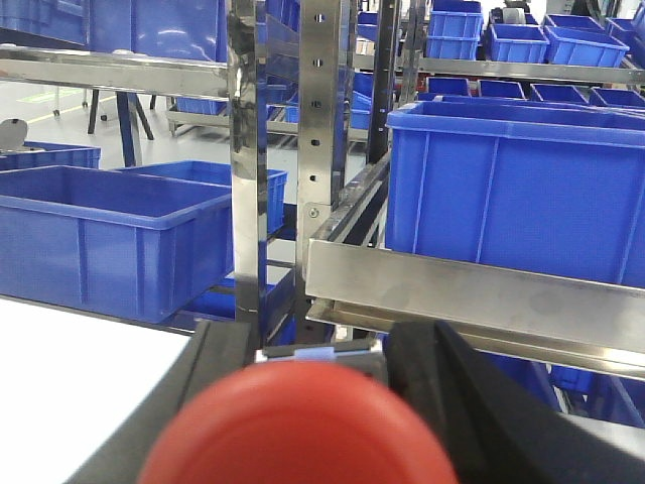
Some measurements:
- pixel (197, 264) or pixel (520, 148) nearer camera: pixel (520, 148)
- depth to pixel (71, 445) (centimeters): 50.3
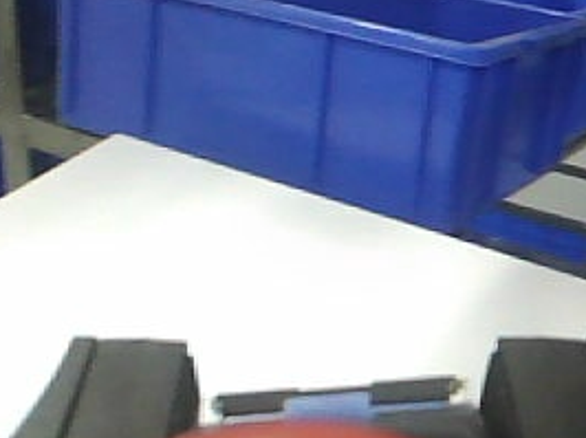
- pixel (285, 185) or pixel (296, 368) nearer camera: pixel (296, 368)
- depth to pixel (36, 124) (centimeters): 113.4
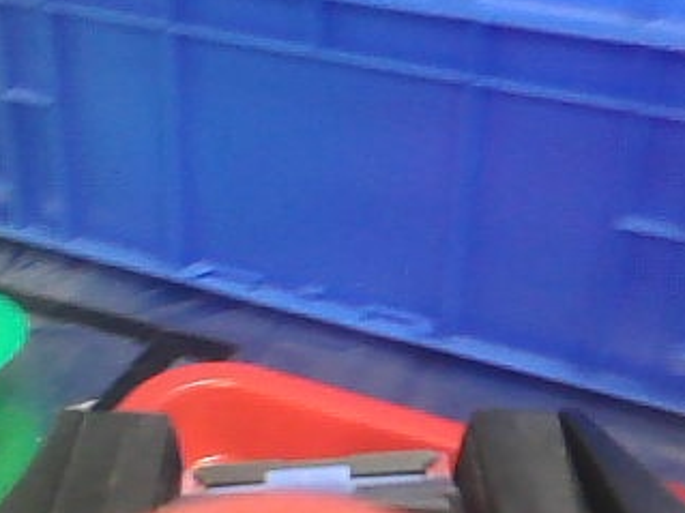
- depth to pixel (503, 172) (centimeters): 43.2
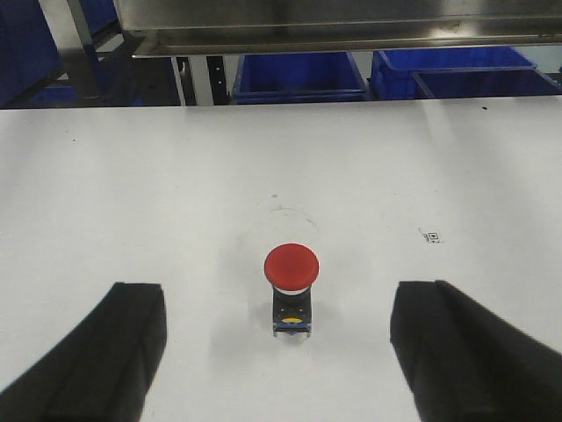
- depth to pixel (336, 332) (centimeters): 34.7
